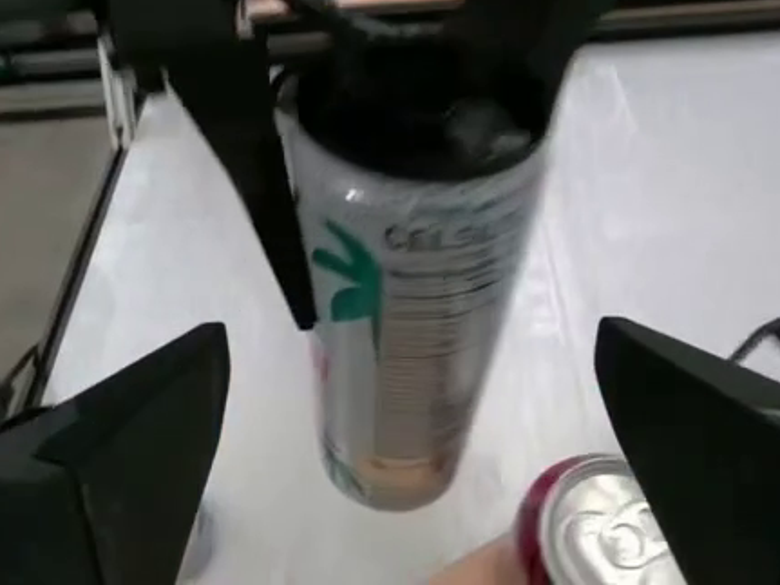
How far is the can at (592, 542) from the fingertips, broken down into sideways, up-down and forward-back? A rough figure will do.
right 7 centimetres / down 10 centimetres / forward 5 centimetres
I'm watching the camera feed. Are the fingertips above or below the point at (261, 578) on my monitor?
above
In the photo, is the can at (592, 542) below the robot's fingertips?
yes
